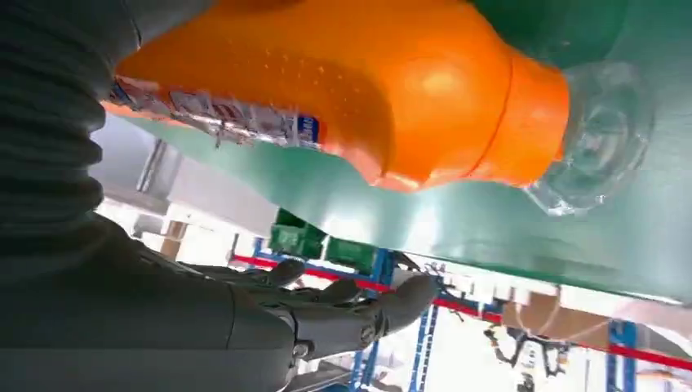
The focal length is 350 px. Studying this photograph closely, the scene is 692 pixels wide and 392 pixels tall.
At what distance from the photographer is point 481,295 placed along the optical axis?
86.0 cm

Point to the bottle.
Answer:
(343, 91)
